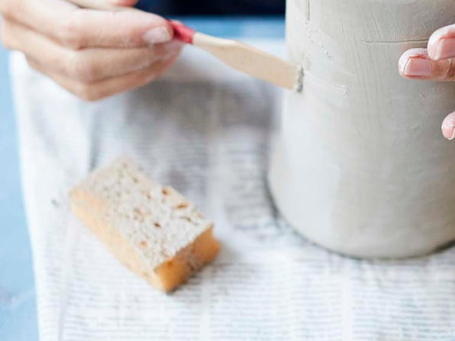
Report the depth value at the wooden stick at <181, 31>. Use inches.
26.5 inches or so.
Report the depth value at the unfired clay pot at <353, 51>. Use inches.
24.3 inches or so.
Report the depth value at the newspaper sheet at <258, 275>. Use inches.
27.7 inches or so.
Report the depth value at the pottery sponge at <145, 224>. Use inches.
27.2 inches or so.
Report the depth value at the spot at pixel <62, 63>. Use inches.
27.9 inches or so.
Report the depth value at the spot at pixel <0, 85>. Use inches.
31.3 inches or so.
